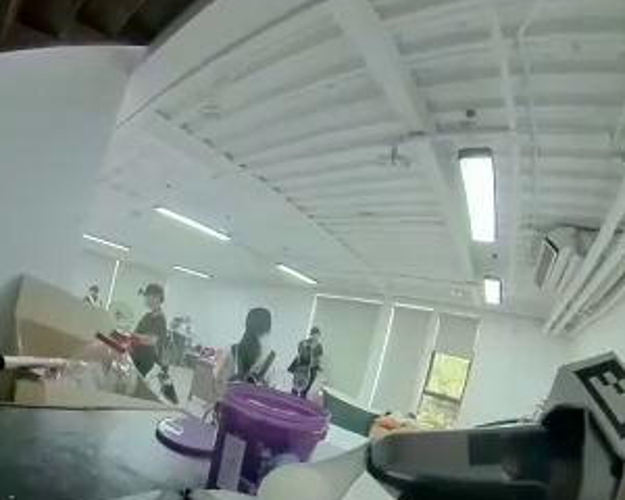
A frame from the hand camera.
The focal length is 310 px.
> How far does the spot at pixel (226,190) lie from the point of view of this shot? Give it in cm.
353.8 cm.
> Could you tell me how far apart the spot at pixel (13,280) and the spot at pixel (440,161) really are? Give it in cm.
About 255.7 cm apart.
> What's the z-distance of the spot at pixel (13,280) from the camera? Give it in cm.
Somewhere near 96.0 cm.
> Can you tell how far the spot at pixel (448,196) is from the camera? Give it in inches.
It's about 101.6 in away.
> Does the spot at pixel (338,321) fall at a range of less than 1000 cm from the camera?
yes
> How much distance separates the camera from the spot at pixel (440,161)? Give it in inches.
Looks like 88.6 in.
